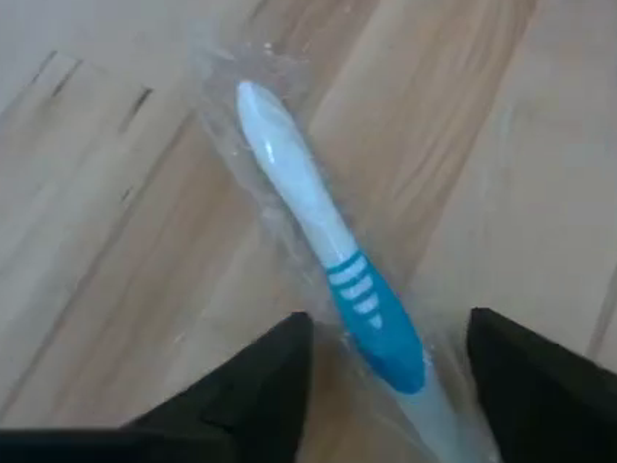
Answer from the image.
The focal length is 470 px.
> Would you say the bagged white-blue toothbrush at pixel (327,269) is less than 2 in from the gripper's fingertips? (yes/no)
Yes.
